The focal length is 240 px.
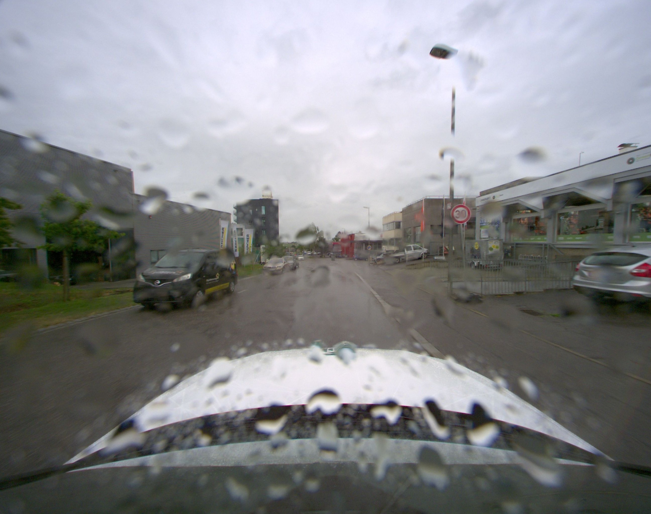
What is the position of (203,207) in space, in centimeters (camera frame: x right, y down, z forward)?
(-1593, -595, 3076)

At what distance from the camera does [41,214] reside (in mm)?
6882

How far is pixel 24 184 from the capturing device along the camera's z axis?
584 inches

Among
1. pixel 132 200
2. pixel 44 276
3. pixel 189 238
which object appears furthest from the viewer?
pixel 189 238

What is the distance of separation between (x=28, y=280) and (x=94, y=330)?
14.8 metres

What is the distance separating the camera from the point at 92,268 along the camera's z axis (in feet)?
71.8

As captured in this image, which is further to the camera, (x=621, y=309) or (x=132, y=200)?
(x=132, y=200)

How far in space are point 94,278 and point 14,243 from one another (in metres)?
21.0

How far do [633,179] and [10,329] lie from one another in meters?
20.9

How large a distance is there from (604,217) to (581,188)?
10.1ft

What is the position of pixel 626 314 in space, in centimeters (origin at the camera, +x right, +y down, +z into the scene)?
(666, 131, 549)

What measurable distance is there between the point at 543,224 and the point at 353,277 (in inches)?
549

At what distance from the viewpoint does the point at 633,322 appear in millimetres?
4976

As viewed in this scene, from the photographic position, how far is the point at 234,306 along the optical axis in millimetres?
7462

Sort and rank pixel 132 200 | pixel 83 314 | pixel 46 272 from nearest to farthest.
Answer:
pixel 83 314
pixel 46 272
pixel 132 200

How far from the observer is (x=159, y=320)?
670 centimetres

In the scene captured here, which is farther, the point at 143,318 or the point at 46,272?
the point at 46,272

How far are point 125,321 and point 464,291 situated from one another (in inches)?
468

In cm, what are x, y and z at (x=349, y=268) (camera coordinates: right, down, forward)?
(223, 141, 2731)

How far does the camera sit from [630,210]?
11634 mm

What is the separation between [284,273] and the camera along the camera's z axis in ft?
70.0

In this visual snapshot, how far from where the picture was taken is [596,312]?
583 cm

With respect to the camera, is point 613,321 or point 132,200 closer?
point 613,321
